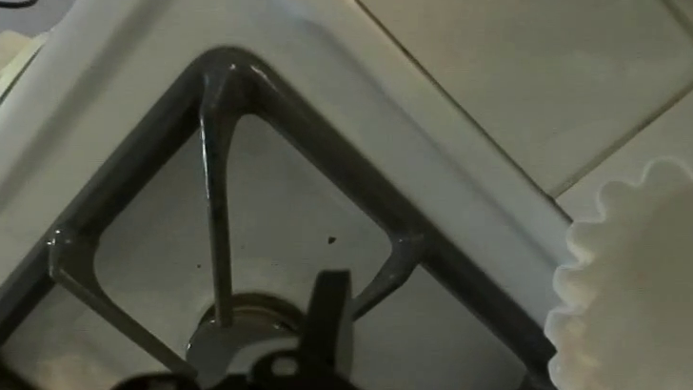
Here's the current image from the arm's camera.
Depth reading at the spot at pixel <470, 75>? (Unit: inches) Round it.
11 in

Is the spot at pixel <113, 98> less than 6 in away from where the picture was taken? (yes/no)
No

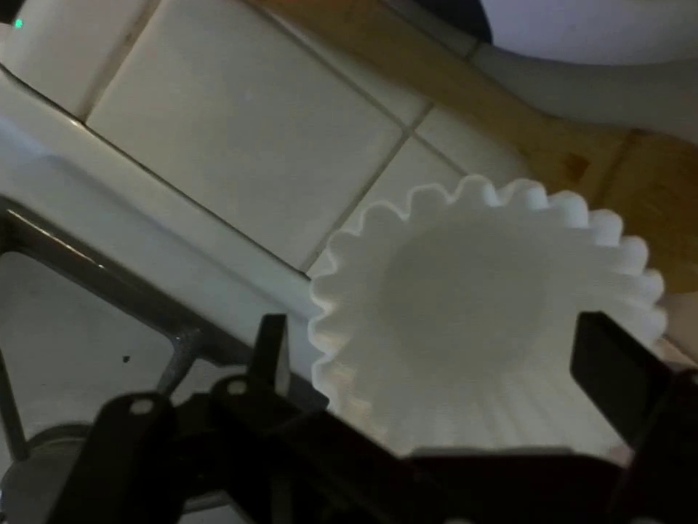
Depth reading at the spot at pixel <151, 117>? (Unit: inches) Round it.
9 in

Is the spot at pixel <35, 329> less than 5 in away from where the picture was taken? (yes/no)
No

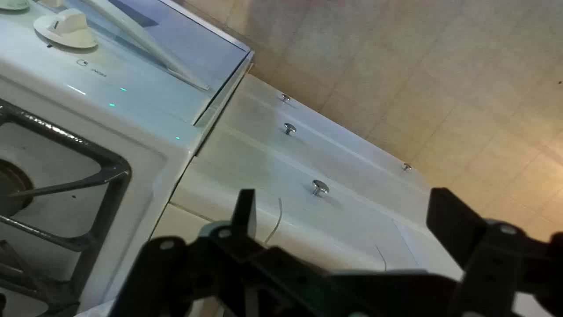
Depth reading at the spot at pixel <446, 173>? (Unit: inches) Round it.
53 in

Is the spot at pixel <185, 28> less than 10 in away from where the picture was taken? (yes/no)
No

